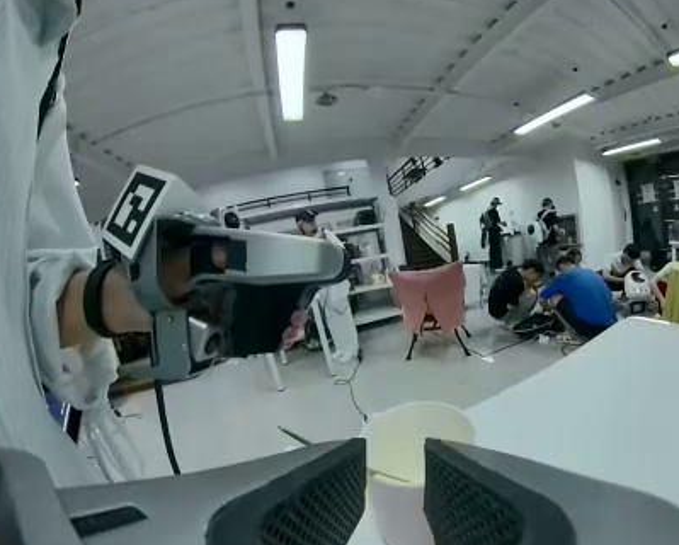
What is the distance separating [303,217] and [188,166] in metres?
2.358

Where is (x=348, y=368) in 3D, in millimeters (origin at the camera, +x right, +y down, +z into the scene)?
(67, 965, 2481)

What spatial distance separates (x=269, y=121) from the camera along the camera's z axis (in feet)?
9.287

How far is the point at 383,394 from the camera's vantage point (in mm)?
1823

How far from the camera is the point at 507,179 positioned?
15.009ft

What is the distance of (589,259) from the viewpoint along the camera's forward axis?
3577 millimetres

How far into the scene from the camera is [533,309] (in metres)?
2.111

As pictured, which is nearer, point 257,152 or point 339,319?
point 339,319

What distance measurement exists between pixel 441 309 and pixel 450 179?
3.858m

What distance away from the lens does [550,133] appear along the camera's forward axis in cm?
353.3

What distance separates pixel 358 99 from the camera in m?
2.966

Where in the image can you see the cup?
(419, 430)

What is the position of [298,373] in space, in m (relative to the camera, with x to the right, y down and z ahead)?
(-0.465, 1.074, 2.655)

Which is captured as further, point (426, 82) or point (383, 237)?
point (383, 237)

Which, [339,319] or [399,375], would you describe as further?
[339,319]

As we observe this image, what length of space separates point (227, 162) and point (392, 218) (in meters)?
2.846

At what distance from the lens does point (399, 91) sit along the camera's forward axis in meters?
2.824

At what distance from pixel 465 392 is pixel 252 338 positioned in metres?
1.790
